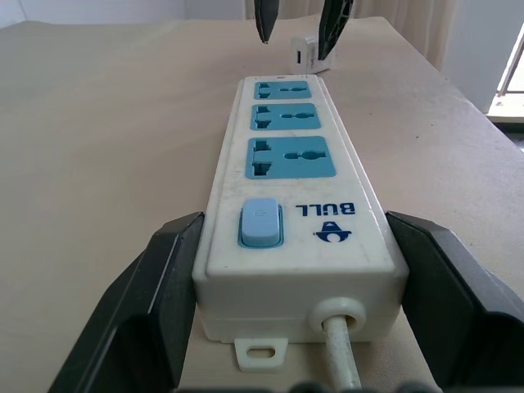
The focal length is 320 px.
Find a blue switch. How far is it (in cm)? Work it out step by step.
Pixel: (260, 220)
Edges: (240, 223), (281, 223)
Span in pixels = 281 − 240 = 41 px
Physical span ≈ 1.2 cm
Depth = focal length × physical span / span in pixels = 320 × 1.2 / 41 = 9.4 cm
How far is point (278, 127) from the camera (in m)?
0.154
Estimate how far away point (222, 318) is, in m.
0.093
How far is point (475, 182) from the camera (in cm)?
16.2
